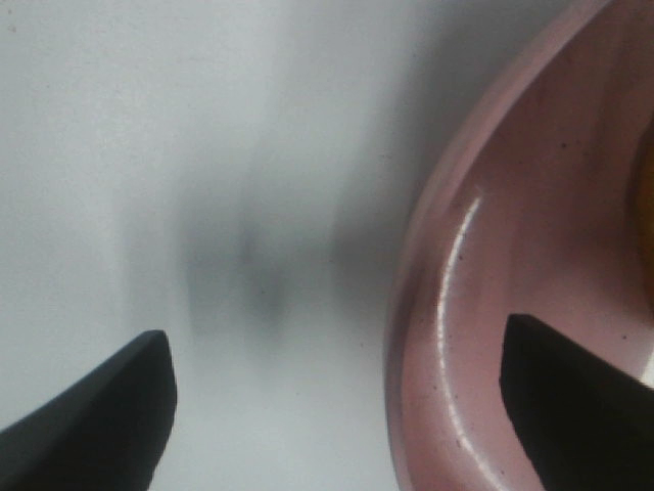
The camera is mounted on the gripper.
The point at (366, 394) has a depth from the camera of 14.6 cm.
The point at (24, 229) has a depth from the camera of 12.3 cm.
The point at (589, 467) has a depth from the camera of 7.9 cm.
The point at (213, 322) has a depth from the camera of 13.5 cm.
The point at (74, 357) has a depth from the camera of 13.5 cm.
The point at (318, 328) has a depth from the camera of 13.8 cm.
